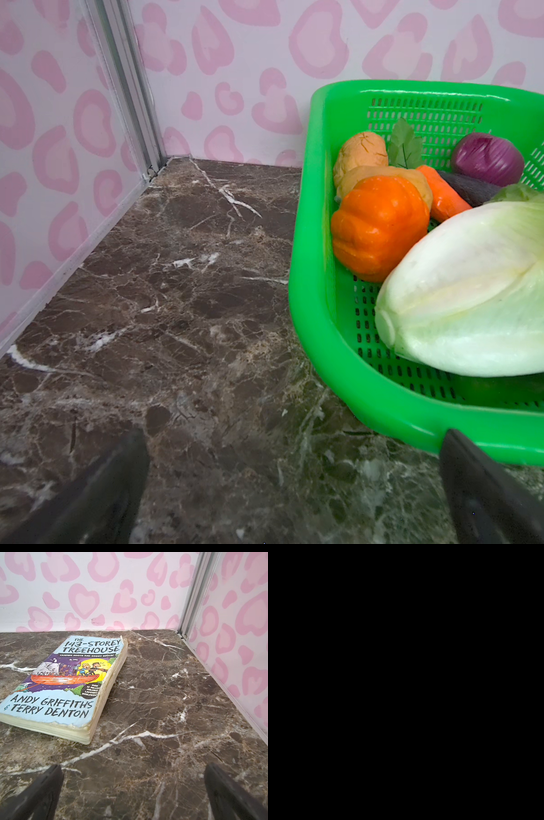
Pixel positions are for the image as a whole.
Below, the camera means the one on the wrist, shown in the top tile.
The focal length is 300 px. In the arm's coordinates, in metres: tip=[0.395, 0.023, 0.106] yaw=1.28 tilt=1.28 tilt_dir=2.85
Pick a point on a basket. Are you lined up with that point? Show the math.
Basket: at (305, 291)
Going straight down, the gripper lands at: (285, 518)
Offset right in the picture: about 0.007 m
Offset up in the picture: about 0.066 m
Picture right, in the arm's axes = (cos(yaw), sin(yaw)) = (cos(1.28), sin(1.28)) = (0.287, 0.958)
Picture up, in the arm's axes = (-sin(yaw), cos(yaw)) = (-0.958, 0.287)
Move = offset right * picture right + offset up * picture up = 0.007 * (0.287, 0.958) + 0.066 * (-0.958, 0.287) = (-0.061, 0.026) m
Goal = tip + move = (0.395, 0.023) + (-0.061, 0.026) = (0.334, 0.049) m
Distance to move = sqrt((-0.061)^2 + 0.026^2) = 0.066 m
Lined up (within 0.02 m)? 0.066 >= 0.02, so no
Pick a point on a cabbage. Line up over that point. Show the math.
Cabbage: at (528, 286)
Going straight down, the gripper lands at: (285, 518)
Offset right in the picture: about 0.115 m
Offset up in the picture: about 0.068 m
Picture right, in the arm's axes = (cos(yaw), sin(yaw)) = (cos(1.28), sin(1.28)) = (0.287, 0.958)
Picture up, in the arm's axes = (-sin(yaw), cos(yaw)) = (-0.958, 0.287)
Move = offset right * picture right + offset up * picture up = 0.115 * (0.287, 0.958) + 0.068 * (-0.958, 0.287) = (-0.032, 0.130) m
Goal = tip + move = (0.395, 0.023) + (-0.032, 0.130) = (0.363, 0.153) m
Distance to move = sqrt((-0.032)^2 + 0.130^2) = 0.134 m
Already lined up (within 0.02 m)? 0.134 >= 0.02, so no
